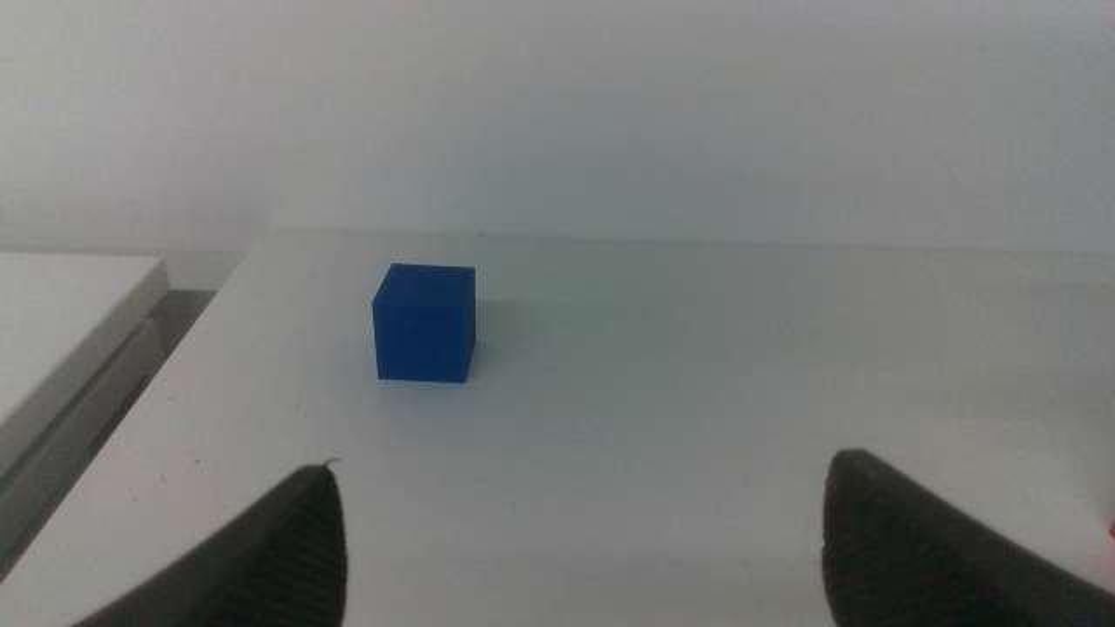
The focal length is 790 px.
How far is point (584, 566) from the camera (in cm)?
34.1
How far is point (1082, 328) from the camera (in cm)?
53.9
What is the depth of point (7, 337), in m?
0.476
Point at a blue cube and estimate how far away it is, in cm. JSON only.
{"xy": [422, 323], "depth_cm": 43.6}
